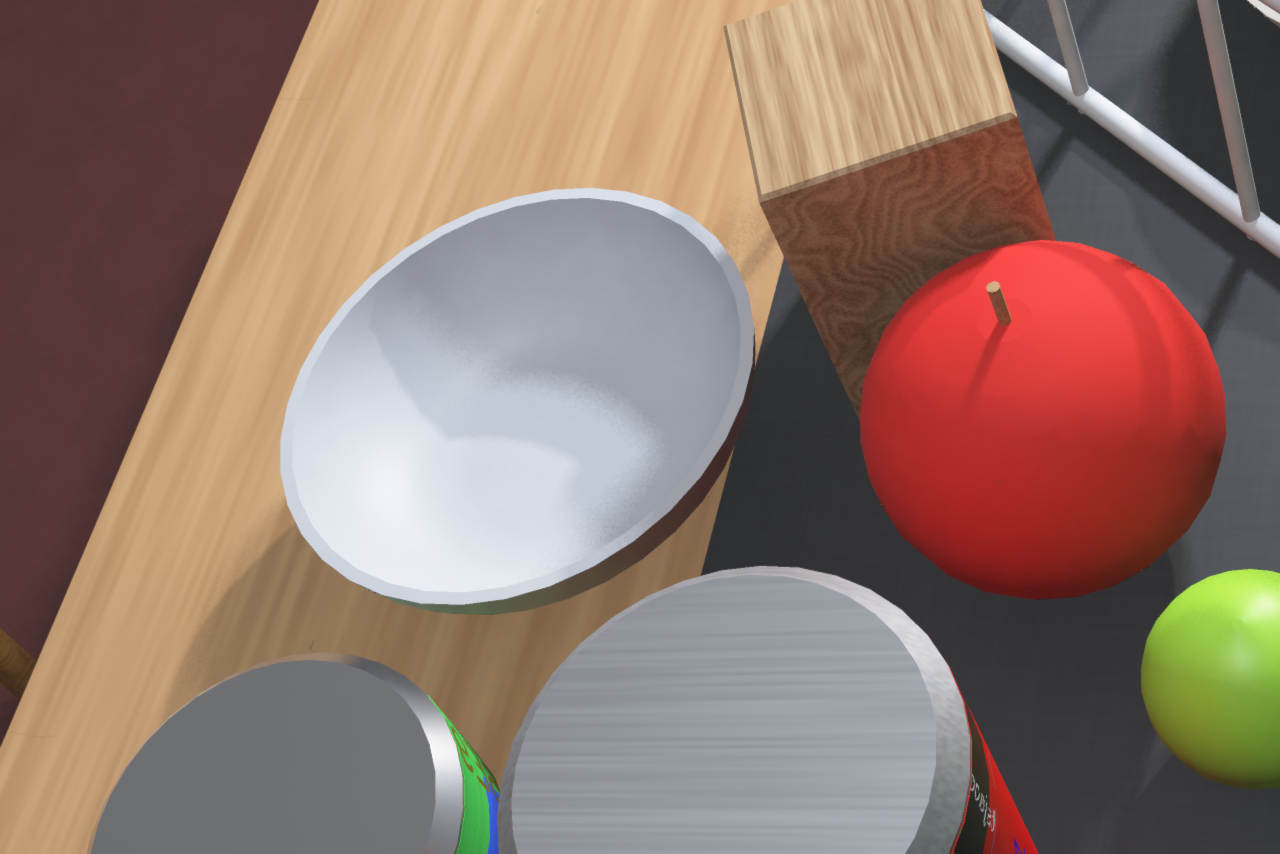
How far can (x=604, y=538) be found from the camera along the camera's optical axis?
505mm

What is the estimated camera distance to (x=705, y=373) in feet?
1.689

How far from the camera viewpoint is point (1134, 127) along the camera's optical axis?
0.518m

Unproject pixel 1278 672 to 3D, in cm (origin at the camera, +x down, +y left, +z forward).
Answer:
(4.3, -11.1, 39.5)

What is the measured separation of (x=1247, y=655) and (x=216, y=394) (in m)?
0.287

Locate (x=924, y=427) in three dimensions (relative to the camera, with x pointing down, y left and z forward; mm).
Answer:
(0, -53, 424)

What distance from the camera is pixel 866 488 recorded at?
0.493 m

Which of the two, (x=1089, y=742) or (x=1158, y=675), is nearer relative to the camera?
(x=1158, y=675)

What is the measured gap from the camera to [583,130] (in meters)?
0.591

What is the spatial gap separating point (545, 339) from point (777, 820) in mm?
233

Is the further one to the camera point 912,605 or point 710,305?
point 710,305

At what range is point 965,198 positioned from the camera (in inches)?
17.66

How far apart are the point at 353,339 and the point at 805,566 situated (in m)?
0.124

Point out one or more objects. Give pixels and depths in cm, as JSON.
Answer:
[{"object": "bowl", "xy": [521, 402], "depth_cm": 53.6}]

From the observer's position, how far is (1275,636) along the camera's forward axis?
397 millimetres

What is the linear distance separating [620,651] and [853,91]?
5.80 inches

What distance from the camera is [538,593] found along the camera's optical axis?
46.9 centimetres
